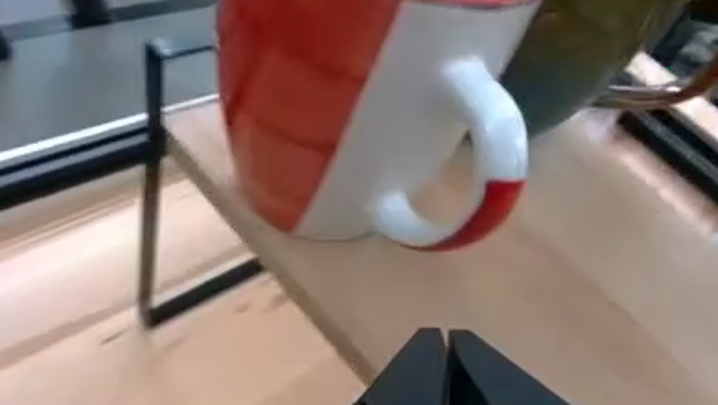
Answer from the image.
Can you measure the surface at [584, 251] to the surface at [56, 173]? In centimetres, please. Answer: about 30.6 cm
Measure the surface at [523, 398] to the surface at [671, 299], straight line. In centimetres, please. Answer: about 21.9 cm
Could you figure out which of the surface at [584, 251] and the surface at [523, 398] is farther away? Answer: the surface at [584, 251]
Estimate depth: the surface at [56, 173]. In centimetres, please. Answer: about 37.2 cm
Is it the surface at [483, 142] or the surface at [358, 308] that's farther from the camera? Answer: the surface at [358, 308]
If I'm looking through this camera, how far away is the surface at [19, 205]? In centimetres, please. Answer: about 36.4 cm
